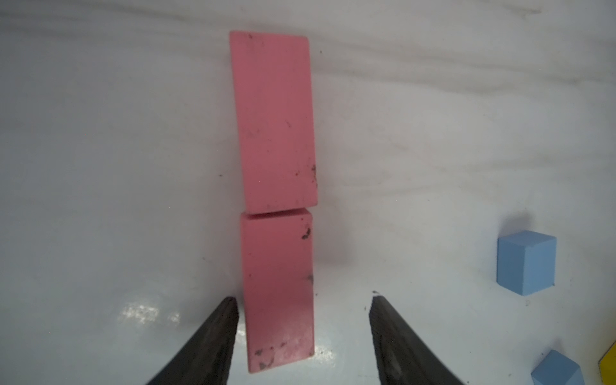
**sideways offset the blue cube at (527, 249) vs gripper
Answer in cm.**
right 13

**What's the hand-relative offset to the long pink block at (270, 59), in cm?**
left 1, up 9, forward 2

